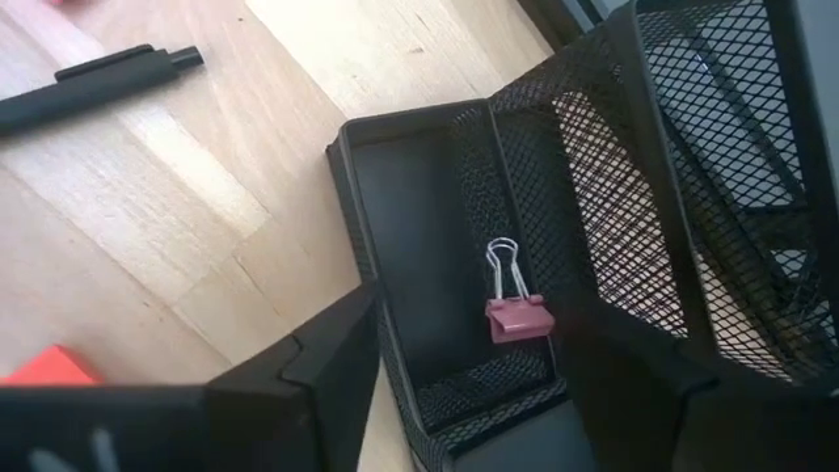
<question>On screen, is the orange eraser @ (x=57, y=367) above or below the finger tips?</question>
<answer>below</answer>
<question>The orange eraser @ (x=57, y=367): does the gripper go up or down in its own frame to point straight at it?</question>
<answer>down</answer>
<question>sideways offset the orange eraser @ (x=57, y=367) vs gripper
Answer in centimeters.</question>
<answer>left by 12.1 centimeters</answer>
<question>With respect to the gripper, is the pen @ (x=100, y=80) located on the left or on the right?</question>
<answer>left</answer>
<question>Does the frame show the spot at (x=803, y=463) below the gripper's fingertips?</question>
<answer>yes</answer>
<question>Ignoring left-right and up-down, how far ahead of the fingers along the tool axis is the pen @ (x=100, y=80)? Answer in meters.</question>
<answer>approximately 0.045 meters</answer>
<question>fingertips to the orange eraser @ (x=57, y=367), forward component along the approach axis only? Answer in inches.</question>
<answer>approximately 0.4 inches</answer>
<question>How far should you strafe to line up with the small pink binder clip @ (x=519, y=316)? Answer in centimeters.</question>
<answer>right by 1.4 centimeters</answer>
